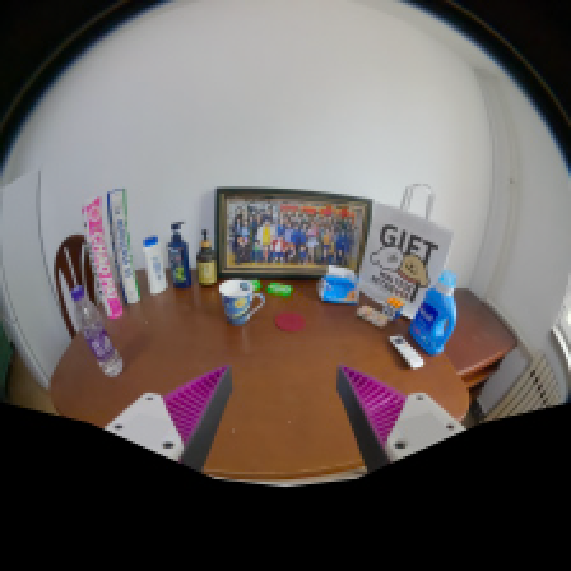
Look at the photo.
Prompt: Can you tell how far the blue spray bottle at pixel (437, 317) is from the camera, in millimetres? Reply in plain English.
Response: The blue spray bottle at pixel (437, 317) lies at roughly 518 mm from the camera.

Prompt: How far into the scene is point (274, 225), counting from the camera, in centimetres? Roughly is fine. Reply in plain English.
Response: Relative to the camera, point (274, 225) sits at a depth of 81 cm.

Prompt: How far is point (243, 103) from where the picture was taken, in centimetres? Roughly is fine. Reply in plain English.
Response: Point (243, 103) lies at roughly 61 cm from the camera.

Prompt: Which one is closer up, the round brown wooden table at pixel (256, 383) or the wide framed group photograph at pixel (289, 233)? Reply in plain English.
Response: Checking the round brown wooden table at pixel (256, 383) against the wide framed group photograph at pixel (289, 233), the one with less depth is the round brown wooden table.

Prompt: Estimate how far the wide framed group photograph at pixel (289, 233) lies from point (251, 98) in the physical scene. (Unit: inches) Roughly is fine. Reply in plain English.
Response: The straight-line distance between point (251, 98) and the wide framed group photograph at pixel (289, 233) is 22 in.

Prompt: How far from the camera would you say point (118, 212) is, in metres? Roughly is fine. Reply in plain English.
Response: From where the picture was taken, point (118, 212) is about 0.49 m away.

